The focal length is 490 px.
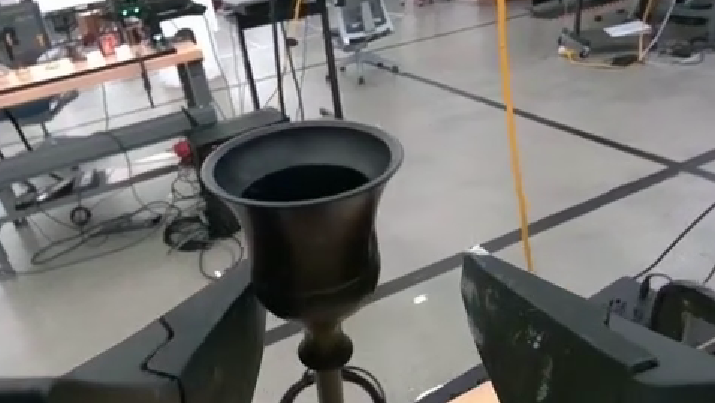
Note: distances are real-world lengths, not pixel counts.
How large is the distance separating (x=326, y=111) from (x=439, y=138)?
2.576ft

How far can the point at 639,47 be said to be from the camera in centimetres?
369.9

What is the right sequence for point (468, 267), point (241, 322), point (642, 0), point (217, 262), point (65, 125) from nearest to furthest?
point (241, 322) < point (468, 267) < point (217, 262) < point (65, 125) < point (642, 0)

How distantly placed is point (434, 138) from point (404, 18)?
10.491 ft

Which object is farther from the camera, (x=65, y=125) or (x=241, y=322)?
(x=65, y=125)

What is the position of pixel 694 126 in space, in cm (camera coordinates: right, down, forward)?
(175.4, -39.3, 265.4)

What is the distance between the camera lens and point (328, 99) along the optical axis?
3.383 metres

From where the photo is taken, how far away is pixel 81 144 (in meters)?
2.082

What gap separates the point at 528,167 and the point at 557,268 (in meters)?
0.806

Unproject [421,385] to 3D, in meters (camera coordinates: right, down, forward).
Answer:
(0.181, 0.534, 1.441)

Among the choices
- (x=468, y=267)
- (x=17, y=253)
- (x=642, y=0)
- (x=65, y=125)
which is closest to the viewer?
(x=468, y=267)

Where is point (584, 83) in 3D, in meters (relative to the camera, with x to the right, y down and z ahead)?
(1.547, -0.814, 3.426)

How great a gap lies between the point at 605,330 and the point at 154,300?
2047 mm

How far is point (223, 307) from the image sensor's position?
0.254ft

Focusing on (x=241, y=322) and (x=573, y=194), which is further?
(x=573, y=194)

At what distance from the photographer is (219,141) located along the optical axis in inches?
83.09

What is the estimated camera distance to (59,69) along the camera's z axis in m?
2.136

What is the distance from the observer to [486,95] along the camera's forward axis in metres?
3.456

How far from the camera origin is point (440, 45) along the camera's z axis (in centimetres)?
487.6

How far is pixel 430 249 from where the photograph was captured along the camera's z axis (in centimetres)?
201.0

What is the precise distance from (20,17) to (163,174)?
4.364ft

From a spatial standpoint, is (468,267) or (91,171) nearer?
(468,267)

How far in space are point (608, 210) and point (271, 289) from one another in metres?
2.254
